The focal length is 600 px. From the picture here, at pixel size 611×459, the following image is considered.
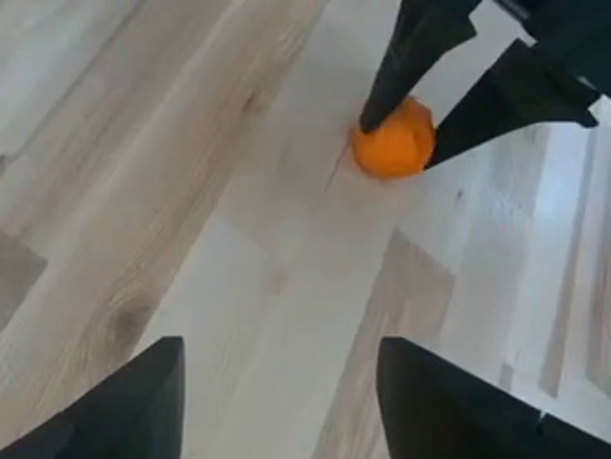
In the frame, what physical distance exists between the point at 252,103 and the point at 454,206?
0.429 feet

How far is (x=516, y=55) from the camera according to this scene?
0.30 m

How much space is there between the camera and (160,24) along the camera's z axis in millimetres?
273

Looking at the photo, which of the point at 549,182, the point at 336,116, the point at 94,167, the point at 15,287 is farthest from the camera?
the point at 549,182

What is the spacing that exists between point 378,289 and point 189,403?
4.47 inches

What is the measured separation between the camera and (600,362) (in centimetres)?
37.2

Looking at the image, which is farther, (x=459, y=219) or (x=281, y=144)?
(x=459, y=219)

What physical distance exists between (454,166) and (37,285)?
242mm

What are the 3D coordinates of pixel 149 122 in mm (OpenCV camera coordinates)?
(-68, -46, 252)

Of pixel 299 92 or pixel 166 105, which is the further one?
pixel 299 92

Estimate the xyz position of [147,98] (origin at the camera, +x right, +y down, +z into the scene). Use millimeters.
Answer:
(-69, -57, 256)

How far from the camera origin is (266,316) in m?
0.25

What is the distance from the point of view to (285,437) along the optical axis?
23.9 centimetres

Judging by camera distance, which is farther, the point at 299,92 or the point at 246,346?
the point at 299,92

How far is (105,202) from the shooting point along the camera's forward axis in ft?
0.75

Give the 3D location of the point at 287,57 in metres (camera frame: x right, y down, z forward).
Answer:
(-0.011, -0.088, 0.310)

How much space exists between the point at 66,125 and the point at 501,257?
247 millimetres

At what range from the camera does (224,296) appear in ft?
0.80

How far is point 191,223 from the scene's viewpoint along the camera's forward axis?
24.7cm

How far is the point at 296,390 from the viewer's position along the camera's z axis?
249 mm

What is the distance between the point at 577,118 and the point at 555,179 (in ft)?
0.44

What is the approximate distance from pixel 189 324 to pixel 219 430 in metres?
0.04

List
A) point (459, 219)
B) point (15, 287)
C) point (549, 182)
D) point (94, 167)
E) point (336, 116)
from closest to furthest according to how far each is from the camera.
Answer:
point (15, 287)
point (94, 167)
point (336, 116)
point (459, 219)
point (549, 182)
